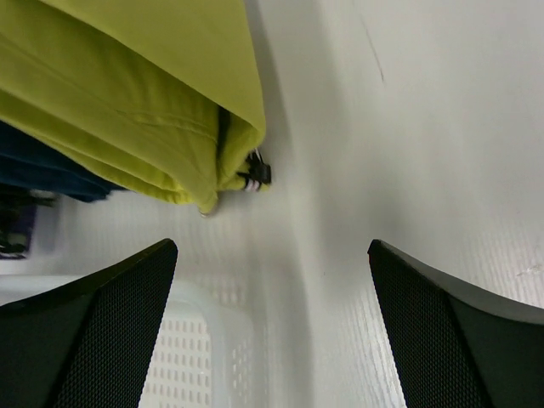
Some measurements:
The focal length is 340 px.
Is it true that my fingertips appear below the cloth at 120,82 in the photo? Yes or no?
Yes.
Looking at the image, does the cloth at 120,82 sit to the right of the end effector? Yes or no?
No.
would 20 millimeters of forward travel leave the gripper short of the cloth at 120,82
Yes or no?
Yes.
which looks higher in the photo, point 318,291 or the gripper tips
The gripper tips.
